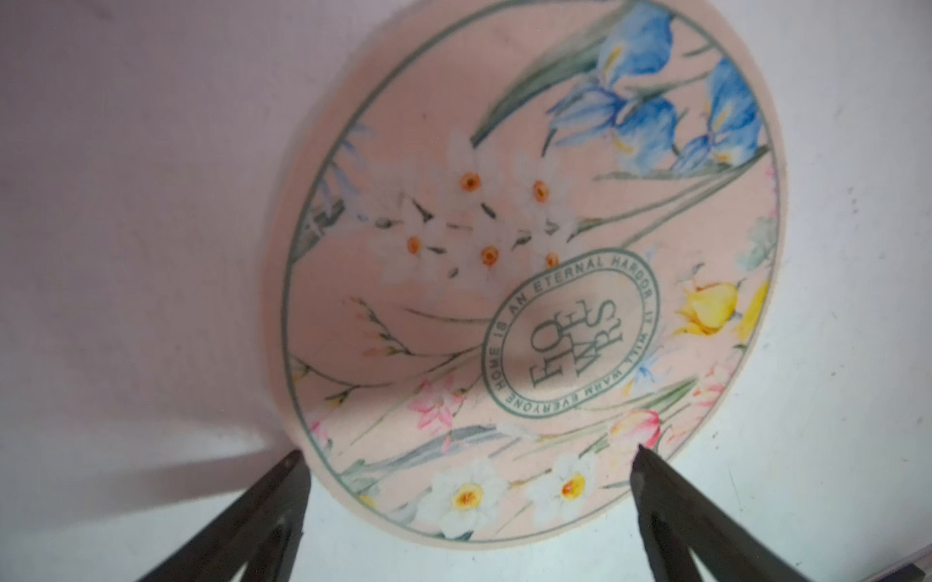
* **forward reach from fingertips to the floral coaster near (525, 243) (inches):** 1
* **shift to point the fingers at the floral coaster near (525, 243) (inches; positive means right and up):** (+1, +2)
